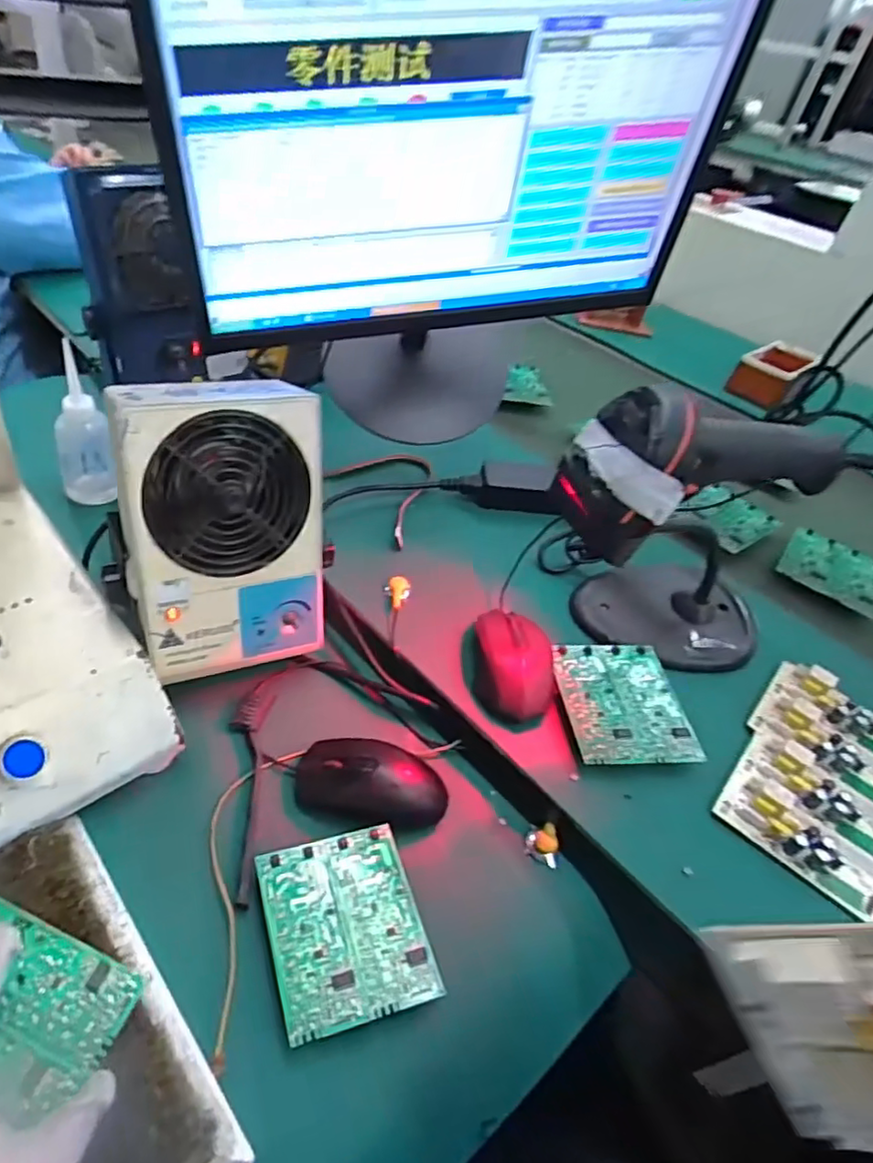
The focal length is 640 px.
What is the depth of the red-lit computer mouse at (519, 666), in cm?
53.6
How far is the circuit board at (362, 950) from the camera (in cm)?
41.9
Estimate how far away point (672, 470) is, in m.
0.387
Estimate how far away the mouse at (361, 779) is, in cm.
48.5
